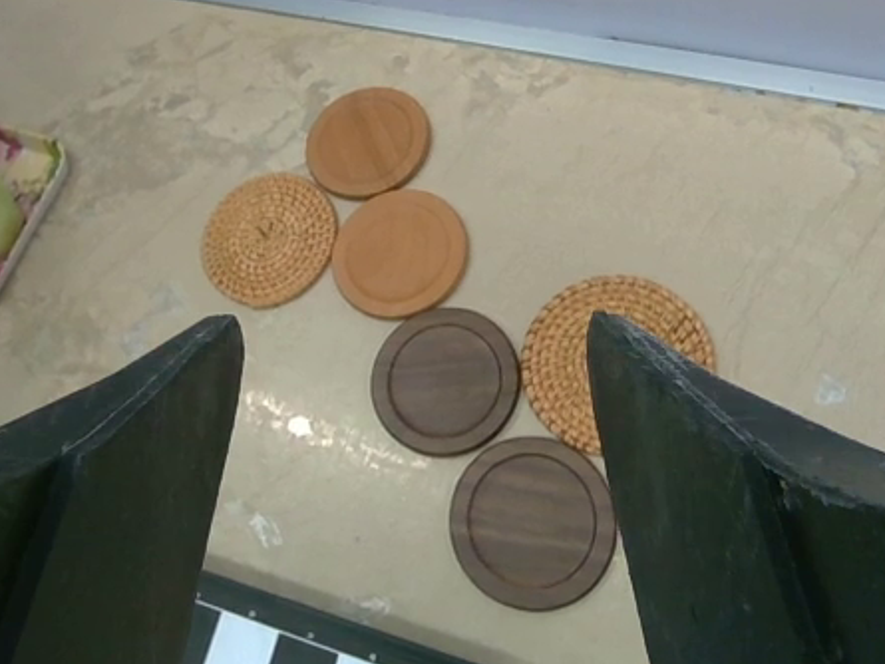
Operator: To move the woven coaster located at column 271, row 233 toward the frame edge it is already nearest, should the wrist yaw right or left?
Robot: right
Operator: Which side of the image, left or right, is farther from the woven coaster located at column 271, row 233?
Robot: right
